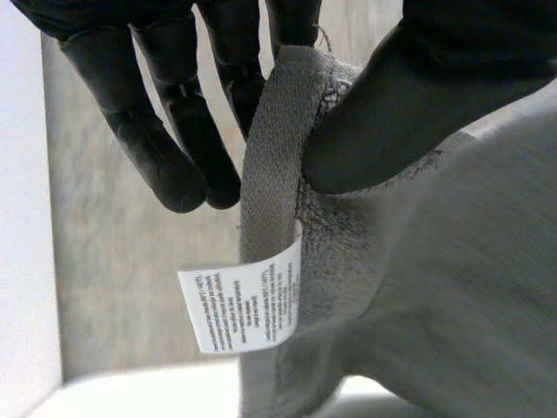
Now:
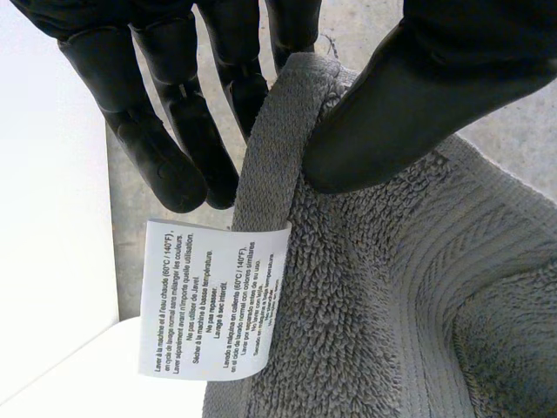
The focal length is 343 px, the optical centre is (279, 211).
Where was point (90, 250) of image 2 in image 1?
[27, 314]
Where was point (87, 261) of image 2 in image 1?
[23, 327]
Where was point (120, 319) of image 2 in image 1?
[66, 379]
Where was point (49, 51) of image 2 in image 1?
out of view
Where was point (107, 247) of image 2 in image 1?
[49, 306]
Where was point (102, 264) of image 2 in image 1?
[42, 326]
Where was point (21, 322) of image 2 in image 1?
out of view
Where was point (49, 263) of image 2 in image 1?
out of view
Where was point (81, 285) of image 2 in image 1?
[14, 356]
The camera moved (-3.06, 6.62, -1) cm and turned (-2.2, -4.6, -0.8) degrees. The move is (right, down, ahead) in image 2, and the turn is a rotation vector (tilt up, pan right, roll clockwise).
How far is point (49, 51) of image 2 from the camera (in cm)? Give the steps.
Match in image 1: out of view, so can't triangulate
Depth ≈ 47.4 cm
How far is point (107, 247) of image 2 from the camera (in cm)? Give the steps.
Match in image 1: (49, 306)
Lens distortion: small
Without the rotation = (49, 306) rotated by (2.2, 4.6, 0.8) degrees = (88, 285)
Parallax in y = 285 − 247 = 38 px
Pixels from centre = 285 − 211 = 74 px
Depth = (focal length × move down − pixels from centre × move ahead) / parallax = (343 × 6.62 − 74 × (-1)) / 38 = (2270.66 − (-74)) / 38 = 2344.66 / 38 = 61.7 cm
